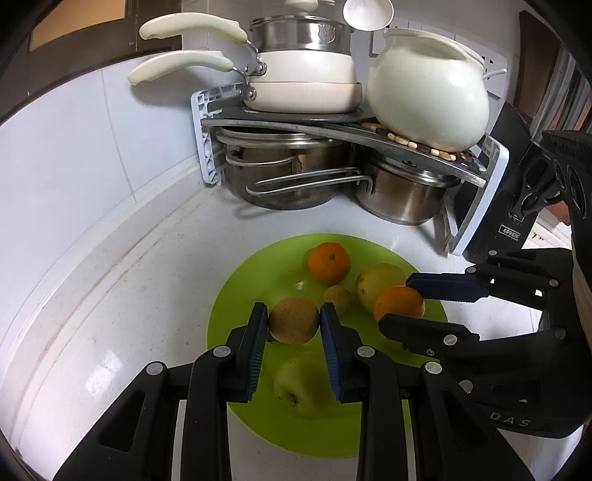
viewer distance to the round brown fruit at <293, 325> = 11 centimetres
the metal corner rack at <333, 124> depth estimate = 23 centimetres
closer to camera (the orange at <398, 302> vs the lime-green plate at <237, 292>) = the orange
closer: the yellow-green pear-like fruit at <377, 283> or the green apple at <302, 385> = the green apple
